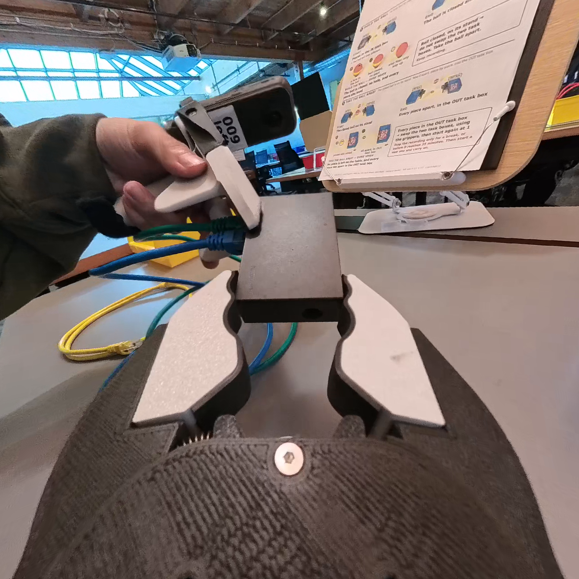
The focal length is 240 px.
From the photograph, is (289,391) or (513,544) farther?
(289,391)

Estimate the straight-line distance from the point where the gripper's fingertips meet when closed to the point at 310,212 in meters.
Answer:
0.042

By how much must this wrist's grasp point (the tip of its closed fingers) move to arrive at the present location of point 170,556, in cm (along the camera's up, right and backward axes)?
(-5.0, -1.9, 10.6)

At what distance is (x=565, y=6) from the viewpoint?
0.260m

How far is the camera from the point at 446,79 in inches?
13.42

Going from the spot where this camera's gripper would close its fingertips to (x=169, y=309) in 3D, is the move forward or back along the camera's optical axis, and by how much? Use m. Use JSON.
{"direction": "forward", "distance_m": 0.238}

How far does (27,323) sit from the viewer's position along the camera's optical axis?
44.9 cm

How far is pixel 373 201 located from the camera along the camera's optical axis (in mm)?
2316

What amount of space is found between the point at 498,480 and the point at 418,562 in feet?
0.087

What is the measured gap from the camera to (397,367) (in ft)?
0.244

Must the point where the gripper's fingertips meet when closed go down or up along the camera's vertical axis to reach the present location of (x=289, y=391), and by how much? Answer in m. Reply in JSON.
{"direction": "down", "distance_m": 0.095}

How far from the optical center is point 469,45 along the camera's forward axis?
322mm

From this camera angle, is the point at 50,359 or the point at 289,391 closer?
the point at 289,391

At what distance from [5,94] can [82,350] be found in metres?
7.176

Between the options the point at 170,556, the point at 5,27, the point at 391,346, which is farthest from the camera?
the point at 5,27

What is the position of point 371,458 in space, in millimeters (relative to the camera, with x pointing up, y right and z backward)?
(-35, 17, -50)

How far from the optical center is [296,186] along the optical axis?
2325 mm

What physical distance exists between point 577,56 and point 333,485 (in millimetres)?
2352

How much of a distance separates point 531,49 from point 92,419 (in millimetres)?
499

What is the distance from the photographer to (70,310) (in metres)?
0.463

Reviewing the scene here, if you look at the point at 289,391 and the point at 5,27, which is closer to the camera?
the point at 289,391

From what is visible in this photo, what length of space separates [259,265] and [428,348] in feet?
0.272

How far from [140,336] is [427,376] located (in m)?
0.359

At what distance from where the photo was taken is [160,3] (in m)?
3.921

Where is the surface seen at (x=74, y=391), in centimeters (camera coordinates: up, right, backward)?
(-11.1, -23.3, -26.3)

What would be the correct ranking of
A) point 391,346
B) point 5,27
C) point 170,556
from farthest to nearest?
1. point 5,27
2. point 391,346
3. point 170,556

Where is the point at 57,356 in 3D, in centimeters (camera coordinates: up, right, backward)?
(-9.1, -31.5, -33.0)
